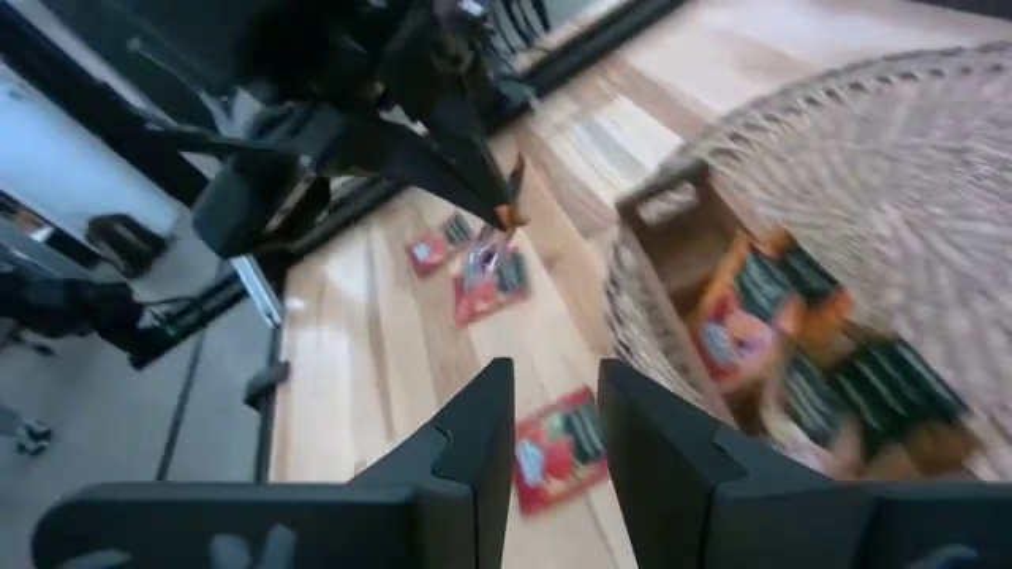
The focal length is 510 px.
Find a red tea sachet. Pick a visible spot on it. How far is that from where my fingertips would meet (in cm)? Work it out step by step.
Where the fingertips would meet: pixel (557, 375), depth ≈ 10.9 cm
Red tea sachet: pixel (560, 465), depth ≈ 33.7 cm
Forward = object depth - fingertip depth = 33.7 - 10.9 = 22.8 cm
Right of the fingertips ≈ 2.4 cm
Down from the fingertips ≈ 9.8 cm
Total distance = sqrt(forward^2 + right^2 + down^2) = sqrt(22.8^2 + 2.4^2 + 9.8^2) = 24.9 cm
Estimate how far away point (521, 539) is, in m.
0.32
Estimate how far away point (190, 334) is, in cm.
75.6
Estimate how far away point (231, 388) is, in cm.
233.4
